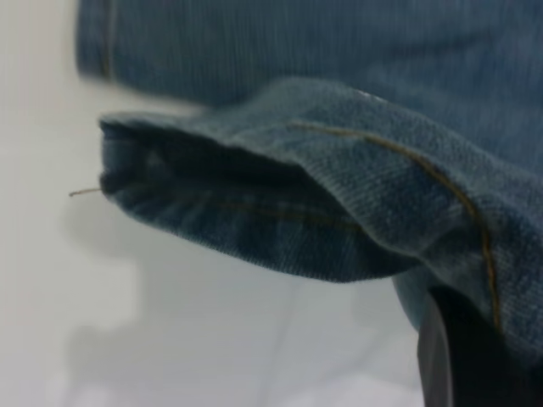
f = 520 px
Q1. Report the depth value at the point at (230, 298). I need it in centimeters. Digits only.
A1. 26.2

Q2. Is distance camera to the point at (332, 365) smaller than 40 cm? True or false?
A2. True

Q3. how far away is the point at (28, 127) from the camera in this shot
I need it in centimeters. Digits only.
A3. 24.4

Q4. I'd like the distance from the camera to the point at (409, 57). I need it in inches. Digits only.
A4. 10.6

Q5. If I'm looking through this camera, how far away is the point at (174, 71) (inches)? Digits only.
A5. 9.9

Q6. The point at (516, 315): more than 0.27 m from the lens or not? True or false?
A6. False

